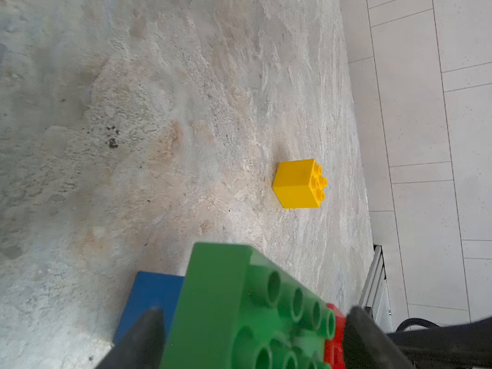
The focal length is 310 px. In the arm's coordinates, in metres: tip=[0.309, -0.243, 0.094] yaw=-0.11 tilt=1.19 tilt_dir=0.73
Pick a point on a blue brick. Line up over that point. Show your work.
Blue brick: at (155, 292)
Spot straight below the gripper: (253, 317)
Offset right in the image ≈ 0.018 m, after correcting for the viewing angle (in raw pixels, the point is left of the landing spot)
Offset up in the image ≈ 0.000 m
Image right, in the arm's axes = (cos(yaw), sin(yaw)) = (cos(-0.11), sin(-0.11)) = (0.994, -0.110)
Image up, in the arm's axes = (-sin(yaw), cos(yaw)) = (0.110, 0.994)
Move = offset right · image right + offset up · image up = 0.018 · (0.994, -0.110) + 0.000 · (0.110, 0.994) = (0.018, -0.002) m
Goal = tip + move = (0.309, -0.243) + (0.018, -0.002) = (0.327, -0.245) m
Length of the move = √(0.018² + (-0.002)²) = 0.018 m
Lined up before moving (within 0.02 m)? 0.018 < 0.02, so yes
